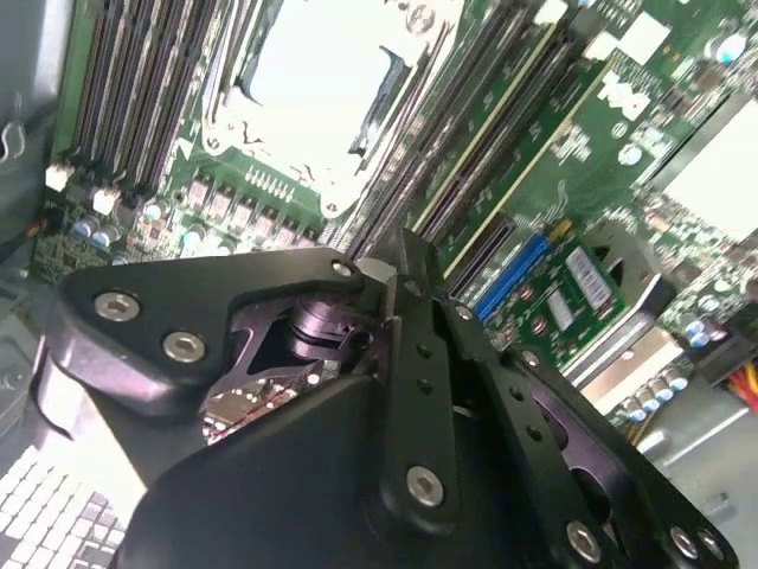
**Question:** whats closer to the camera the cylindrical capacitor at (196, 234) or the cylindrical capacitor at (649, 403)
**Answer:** The cylindrical capacitor at (196, 234)

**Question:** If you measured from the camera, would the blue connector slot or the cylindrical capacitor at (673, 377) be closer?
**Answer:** The blue connector slot

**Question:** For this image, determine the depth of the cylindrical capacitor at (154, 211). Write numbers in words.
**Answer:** Twenty-one centimetres

